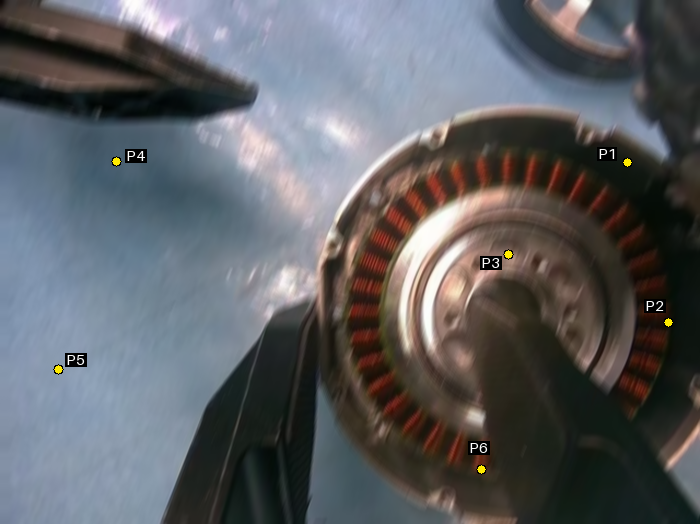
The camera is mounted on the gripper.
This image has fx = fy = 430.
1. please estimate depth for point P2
About 0.100 m
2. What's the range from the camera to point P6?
About 0.100 m
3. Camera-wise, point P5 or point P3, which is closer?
Point P3
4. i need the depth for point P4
About 0.160 m
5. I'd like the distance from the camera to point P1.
About 0.095 m
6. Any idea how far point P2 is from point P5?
About 0.178 m
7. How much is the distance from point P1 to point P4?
About 0.161 m
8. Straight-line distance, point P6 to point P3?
About 0.051 m
